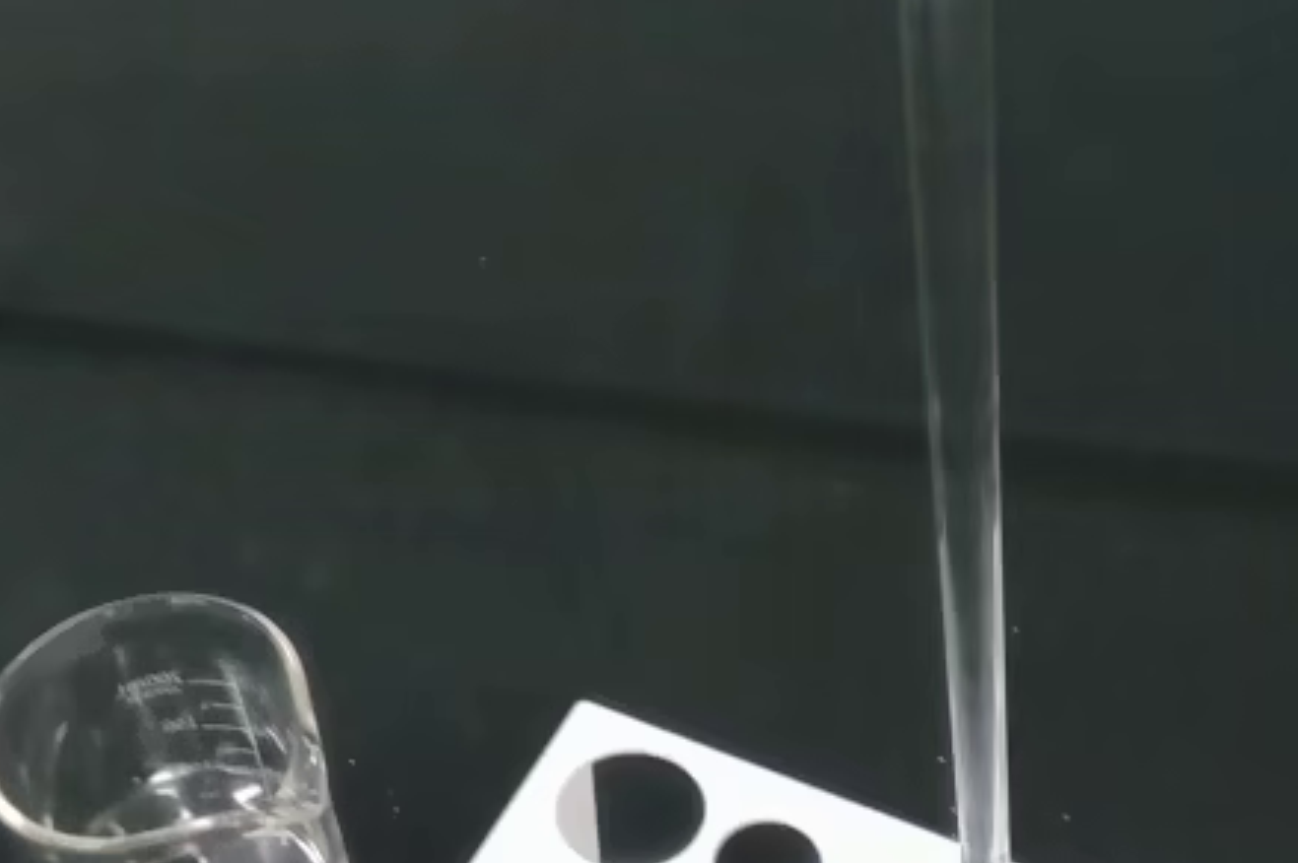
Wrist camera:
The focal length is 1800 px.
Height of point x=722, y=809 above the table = 90mm
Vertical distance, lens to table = 397mm
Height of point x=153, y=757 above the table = 47mm
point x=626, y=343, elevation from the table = 0mm
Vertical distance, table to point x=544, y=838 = 90mm
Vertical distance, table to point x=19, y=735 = 88mm
